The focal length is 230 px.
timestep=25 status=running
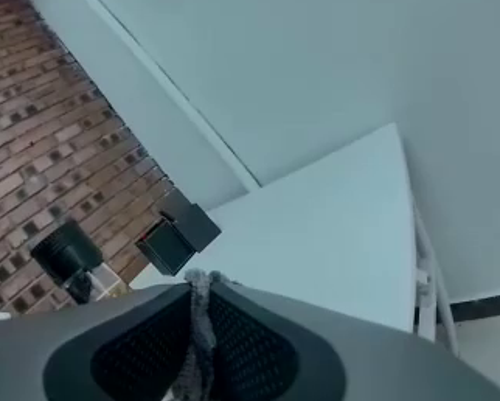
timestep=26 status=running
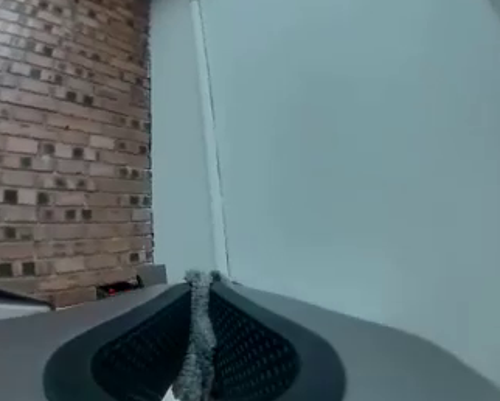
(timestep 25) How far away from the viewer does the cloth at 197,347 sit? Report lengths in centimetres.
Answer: 10.2
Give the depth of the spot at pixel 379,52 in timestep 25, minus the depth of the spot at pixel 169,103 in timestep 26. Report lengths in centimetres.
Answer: -52.4
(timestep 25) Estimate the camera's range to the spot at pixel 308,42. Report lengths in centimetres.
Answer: 40.3
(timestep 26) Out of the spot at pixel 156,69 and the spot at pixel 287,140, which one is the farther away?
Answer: spot at pixel 156,69
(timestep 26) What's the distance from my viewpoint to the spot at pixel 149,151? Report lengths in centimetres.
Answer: 95.9
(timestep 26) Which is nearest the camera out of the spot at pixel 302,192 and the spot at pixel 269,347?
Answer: spot at pixel 269,347
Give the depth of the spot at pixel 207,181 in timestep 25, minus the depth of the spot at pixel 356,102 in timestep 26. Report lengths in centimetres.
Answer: 33.7
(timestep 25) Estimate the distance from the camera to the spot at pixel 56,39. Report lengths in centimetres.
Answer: 70.2
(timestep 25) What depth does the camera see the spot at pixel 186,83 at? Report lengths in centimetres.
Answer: 60.4
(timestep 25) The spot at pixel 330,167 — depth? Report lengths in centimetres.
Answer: 48.3
